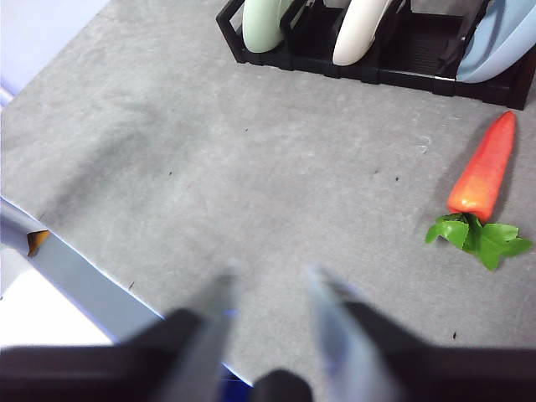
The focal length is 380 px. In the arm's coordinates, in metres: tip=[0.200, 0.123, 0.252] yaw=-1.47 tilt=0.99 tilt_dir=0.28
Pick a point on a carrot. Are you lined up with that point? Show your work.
Carrot: pixel (483, 177)
Going straight down, the gripper lands at: (347, 384)
Error right in the picture ≈ 0.148 m
Error up in the picture ≈ 0.165 m
Picture right, in the arm's axes = (cos(yaw), sin(yaw)) = (cos(-1.47), sin(-1.47)) = (0.101, -0.995)
Picture up, in the arm's axes = (-sin(yaw), cos(yaw)) = (0.995, 0.101)
Move = error right × picture right + error up × picture up = 0.148 × (0.101, -0.995) + 0.165 × (0.995, 0.101) = (0.179, -0.131) m
New position = tip + move = (0.200, 0.123) + (0.179, -0.131) = (0.379, -0.008) m
Distance to move = √(0.179² + (-0.131)²) = 0.222 m
Lined up (within 0.02 m)? 0.222 ≥ 0.02, so no
